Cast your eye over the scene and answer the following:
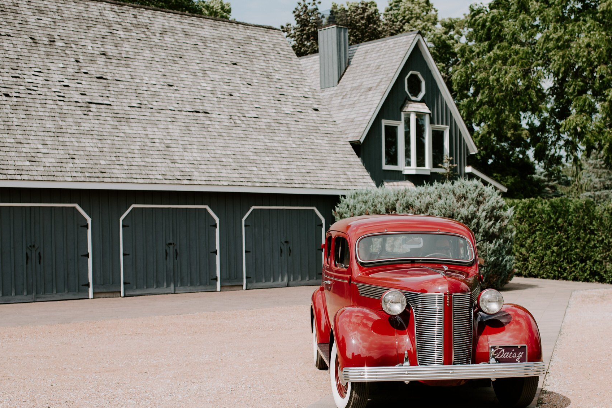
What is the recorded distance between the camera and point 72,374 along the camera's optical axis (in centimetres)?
928

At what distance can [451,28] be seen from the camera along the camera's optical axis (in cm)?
4579

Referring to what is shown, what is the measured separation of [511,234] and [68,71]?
12.8 metres

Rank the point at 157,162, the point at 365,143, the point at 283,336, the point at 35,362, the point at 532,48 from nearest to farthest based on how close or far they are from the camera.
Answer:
the point at 35,362 < the point at 283,336 < the point at 157,162 < the point at 365,143 < the point at 532,48

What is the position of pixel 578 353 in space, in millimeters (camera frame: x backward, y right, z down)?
(-10645, 3836, 2102)

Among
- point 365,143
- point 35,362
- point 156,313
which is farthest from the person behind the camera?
point 365,143

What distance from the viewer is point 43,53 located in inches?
837

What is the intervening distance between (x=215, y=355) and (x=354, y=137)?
15754 millimetres

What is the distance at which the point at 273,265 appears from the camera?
22.3 metres

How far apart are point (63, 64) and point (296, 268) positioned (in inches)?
345

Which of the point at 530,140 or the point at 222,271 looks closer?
the point at 222,271

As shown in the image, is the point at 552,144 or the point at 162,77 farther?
the point at 552,144

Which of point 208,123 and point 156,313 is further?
point 208,123

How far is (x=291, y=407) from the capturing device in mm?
7580

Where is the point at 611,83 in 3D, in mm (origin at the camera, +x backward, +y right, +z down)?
(-27482, 11020, -4331)

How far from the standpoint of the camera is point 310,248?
2304 centimetres

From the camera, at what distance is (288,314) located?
1583cm

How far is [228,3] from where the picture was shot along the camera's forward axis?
4606 cm

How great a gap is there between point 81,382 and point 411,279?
13.3 ft

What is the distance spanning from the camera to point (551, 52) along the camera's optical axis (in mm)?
28594

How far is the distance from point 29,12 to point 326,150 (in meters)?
9.59

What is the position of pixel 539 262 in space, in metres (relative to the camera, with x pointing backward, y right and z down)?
(-23.69, 7.30, 1.84)

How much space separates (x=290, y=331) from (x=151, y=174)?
8.11 meters
